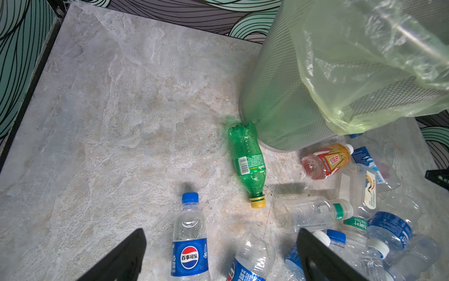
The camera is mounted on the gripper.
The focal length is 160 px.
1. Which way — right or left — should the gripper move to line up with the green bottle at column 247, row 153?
right
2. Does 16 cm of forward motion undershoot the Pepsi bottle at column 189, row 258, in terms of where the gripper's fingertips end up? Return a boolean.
False
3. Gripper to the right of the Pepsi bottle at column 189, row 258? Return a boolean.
True
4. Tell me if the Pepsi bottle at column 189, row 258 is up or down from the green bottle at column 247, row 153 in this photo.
down
